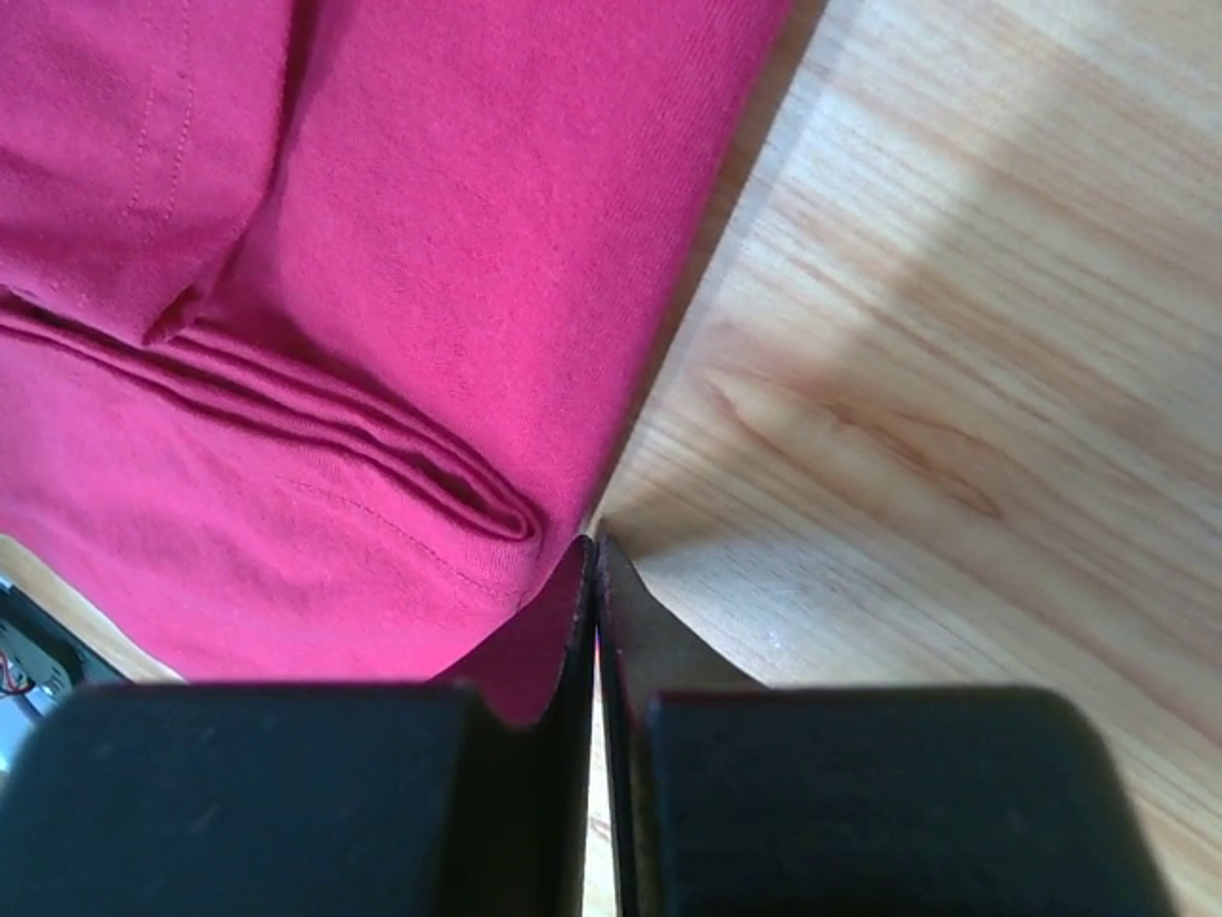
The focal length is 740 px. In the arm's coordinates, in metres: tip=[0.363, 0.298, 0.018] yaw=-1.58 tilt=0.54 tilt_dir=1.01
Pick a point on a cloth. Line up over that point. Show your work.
Cloth: pixel (340, 258)
Going straight down, the gripper lands at: (597, 556)
Offset right in the image ~ -0.049 m
Offset up in the image ~ 0.056 m
Image right, in the arm's axes = (cos(yaw), sin(yaw)) = (cos(-1.58), sin(-1.58)) = (-0.009, -1.000)
Image up, in the arm's axes = (-sin(yaw), cos(yaw)) = (1.000, -0.009)
Move = offset right * image right + offset up * image up = -0.049 * (-0.009, -1.000) + 0.056 * (1.000, -0.009) = (0.056, 0.048) m
Target = tip + move = (0.363, 0.298) + (0.056, 0.048) = (0.419, 0.346) m
Length of the move = sqrt(0.056**2 + 0.048**2) = 0.074 m
Lined up to begin with (within 0.02 m)? 0.074 >= 0.02, so no
